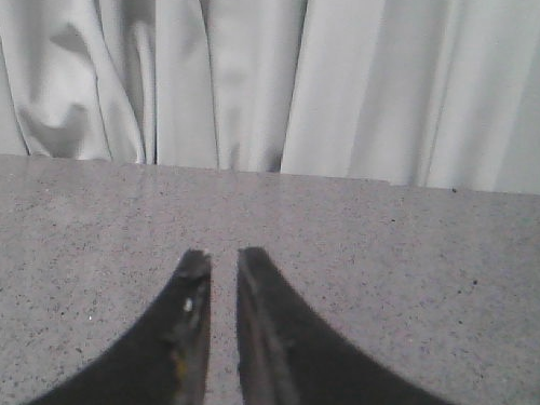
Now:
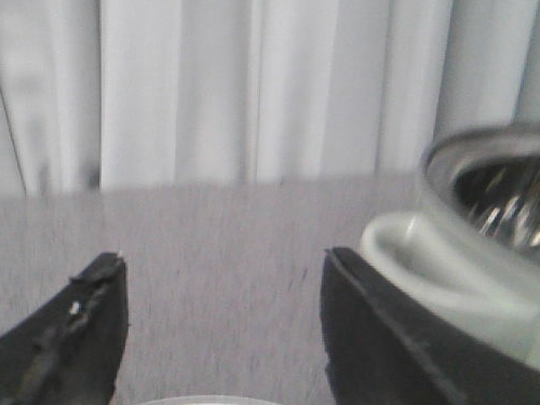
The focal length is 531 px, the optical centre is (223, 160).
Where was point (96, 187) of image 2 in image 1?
[276, 171]
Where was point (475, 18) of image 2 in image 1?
out of view
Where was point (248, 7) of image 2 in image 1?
[445, 19]
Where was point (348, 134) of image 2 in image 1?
[532, 152]
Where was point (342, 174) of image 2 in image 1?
[519, 191]
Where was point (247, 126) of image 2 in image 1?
[425, 133]
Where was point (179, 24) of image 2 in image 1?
[376, 34]
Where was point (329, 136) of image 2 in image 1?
[512, 152]
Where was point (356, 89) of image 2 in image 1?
out of view
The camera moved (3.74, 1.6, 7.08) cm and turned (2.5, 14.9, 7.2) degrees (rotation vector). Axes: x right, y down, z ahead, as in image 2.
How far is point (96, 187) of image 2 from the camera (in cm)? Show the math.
In image 1: (276, 171)
Lens distortion: small
Without the rotation = (276, 171) rotated by (-2.5, -14.9, -7.2) degrees = (140, 196)
Shift in x = 140 - 96 = 44 px
Pixels from centre = 140 - 223 = -83 px
Depth = (focal length × move right - pixels from centre × move ahead) / shift = (531 × 3.74 - (-83) × 7.08) / 44 = (1985.94 - (-587.64)) / 44 = 2573.58 / 44 = 58.5 cm
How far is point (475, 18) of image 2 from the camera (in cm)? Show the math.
In image 1: out of view, so can't triangulate
Depth ≈ 63.6 cm
